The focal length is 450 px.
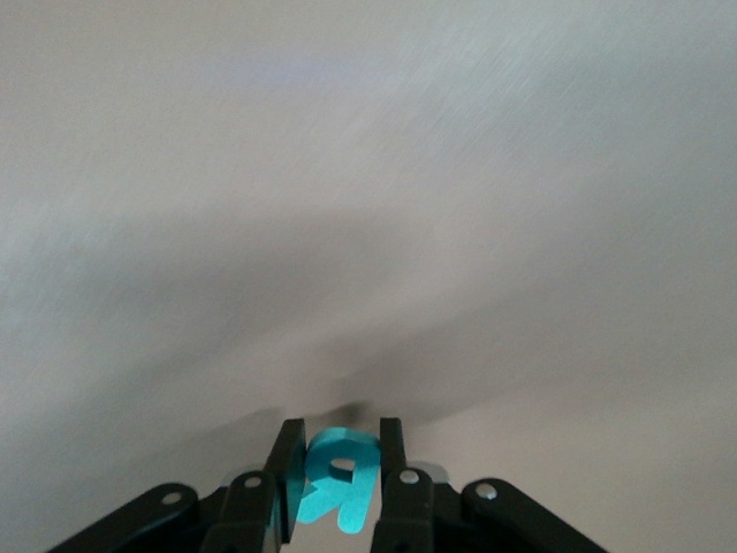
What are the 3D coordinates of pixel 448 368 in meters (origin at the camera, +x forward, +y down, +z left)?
(0.180, 0.036, -0.031)

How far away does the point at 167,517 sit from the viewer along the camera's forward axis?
3.97 inches

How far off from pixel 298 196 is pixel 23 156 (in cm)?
9.3

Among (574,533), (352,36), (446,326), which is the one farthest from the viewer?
(446,326)

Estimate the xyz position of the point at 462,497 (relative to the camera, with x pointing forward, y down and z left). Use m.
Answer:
(0.112, 0.055, -0.023)

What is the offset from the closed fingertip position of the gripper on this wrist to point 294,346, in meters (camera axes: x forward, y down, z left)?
(0.008, -0.034, 0.019)

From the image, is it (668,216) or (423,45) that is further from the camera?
(668,216)

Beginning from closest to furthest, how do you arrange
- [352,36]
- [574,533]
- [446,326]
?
[574,533], [352,36], [446,326]

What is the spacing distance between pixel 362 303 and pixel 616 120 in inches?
4.68

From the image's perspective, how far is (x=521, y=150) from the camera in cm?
16.6

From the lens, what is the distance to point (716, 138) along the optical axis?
17.3cm

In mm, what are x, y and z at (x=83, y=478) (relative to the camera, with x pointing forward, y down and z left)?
(174, 79, 113)

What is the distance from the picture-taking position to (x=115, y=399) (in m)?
0.169

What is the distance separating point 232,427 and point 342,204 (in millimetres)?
98

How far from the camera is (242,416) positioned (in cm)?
17.5

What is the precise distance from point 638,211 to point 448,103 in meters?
0.088

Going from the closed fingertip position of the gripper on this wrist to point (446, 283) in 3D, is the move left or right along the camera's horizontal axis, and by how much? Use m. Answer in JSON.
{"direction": "right", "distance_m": 0.040}

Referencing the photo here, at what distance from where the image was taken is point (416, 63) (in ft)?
0.513

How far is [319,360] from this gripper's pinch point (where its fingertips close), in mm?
31

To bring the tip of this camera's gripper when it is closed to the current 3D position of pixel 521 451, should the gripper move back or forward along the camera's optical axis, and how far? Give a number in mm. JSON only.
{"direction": "forward", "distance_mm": 27}

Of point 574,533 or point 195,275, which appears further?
point 195,275

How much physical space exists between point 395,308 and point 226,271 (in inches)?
2.56

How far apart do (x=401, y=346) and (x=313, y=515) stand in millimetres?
67

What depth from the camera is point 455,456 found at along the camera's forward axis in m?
0.188

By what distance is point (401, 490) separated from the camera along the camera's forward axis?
0.111 meters

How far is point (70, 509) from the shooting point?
0.576 feet
